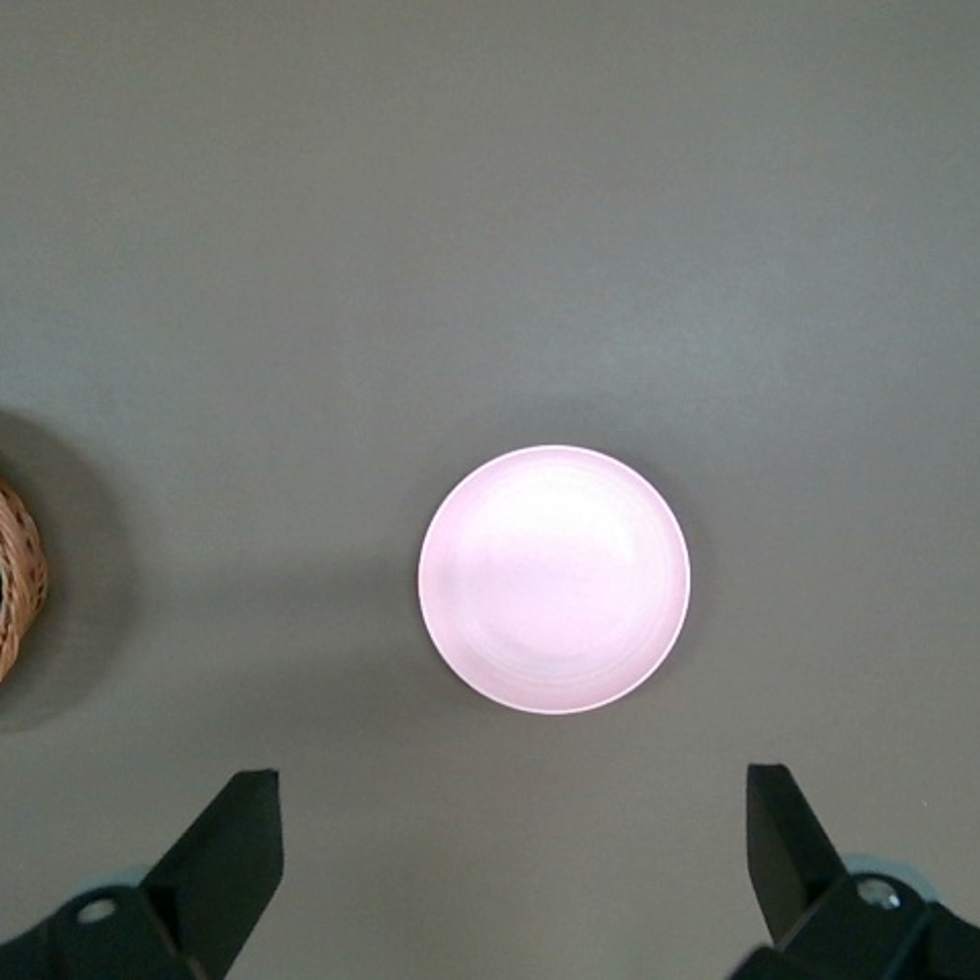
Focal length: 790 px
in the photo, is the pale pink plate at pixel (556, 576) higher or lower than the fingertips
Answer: In the photo, the pale pink plate at pixel (556, 576) appears higher than the fingertips.
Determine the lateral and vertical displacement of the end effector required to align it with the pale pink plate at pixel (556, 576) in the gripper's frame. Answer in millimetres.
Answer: The gripper should go 7 mm right and 52 mm down.
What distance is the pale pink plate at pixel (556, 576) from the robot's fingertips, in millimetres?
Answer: Estimated at 428 mm.
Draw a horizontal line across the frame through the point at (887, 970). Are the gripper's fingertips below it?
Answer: No.
